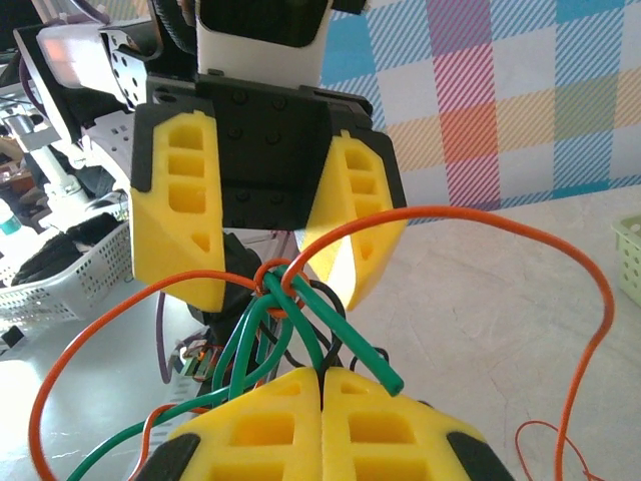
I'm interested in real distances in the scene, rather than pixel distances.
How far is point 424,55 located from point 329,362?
62.4 cm

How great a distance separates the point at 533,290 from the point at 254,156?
41.9cm

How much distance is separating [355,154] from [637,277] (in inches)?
15.35

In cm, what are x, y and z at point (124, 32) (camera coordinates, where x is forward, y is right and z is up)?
(26.2, -12.9, 14.1)

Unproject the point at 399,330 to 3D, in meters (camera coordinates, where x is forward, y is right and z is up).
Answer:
(0.465, 0.099, -0.104)

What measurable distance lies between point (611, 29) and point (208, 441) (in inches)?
29.34

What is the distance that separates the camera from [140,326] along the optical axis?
622 mm

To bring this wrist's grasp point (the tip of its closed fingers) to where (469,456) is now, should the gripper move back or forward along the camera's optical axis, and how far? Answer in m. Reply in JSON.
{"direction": "back", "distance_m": 0.036}

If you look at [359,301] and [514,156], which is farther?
[514,156]

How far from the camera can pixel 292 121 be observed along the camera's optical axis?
0.16 m

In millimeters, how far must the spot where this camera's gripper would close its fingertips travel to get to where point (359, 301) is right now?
40

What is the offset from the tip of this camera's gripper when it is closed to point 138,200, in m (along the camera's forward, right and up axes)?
(0.016, -0.051, 0.046)

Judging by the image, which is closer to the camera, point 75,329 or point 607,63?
point 607,63

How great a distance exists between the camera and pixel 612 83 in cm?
59.3

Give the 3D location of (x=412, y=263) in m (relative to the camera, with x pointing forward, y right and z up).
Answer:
(0.578, 0.141, -0.031)

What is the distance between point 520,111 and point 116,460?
2.384 feet

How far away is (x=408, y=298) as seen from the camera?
1.685 feet

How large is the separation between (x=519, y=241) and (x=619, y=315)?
0.576ft

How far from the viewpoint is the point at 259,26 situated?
5.44 inches

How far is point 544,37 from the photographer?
573mm

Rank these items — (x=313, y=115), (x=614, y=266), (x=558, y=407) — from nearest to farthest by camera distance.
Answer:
(x=313, y=115) → (x=558, y=407) → (x=614, y=266)

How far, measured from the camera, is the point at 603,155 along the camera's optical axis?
0.65 metres

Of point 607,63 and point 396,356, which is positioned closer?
point 396,356

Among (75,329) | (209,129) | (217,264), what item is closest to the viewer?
(217,264)

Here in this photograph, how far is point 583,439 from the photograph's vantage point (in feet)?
1.00

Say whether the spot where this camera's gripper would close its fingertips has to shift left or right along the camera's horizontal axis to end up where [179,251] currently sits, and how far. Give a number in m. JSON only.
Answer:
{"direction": "left", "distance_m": 0.039}

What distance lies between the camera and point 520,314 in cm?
43.5
